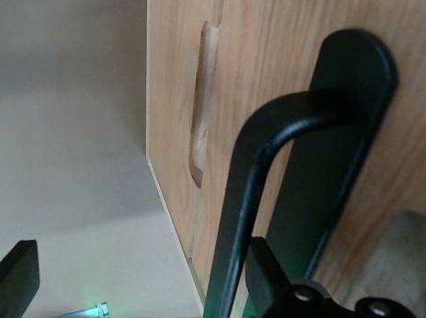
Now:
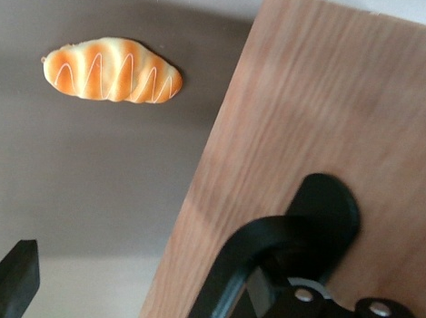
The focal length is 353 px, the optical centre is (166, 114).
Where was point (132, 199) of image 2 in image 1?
out of view
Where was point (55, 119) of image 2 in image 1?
out of view
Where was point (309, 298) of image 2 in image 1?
on the gripper
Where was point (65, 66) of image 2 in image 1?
out of view
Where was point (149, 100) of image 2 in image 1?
out of view
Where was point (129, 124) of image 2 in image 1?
out of view
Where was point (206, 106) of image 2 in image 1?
out of view
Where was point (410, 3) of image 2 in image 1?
out of view
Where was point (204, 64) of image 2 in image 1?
out of view
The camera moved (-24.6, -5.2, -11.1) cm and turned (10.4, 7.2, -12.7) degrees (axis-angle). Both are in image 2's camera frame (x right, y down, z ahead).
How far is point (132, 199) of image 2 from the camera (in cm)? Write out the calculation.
Match in image 1: out of view, so can't triangulate
Depth by eye ~ 44.4 cm
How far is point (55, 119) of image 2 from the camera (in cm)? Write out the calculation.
Match in image 1: out of view, so can't triangulate
Depth by eye ~ 36.9 cm
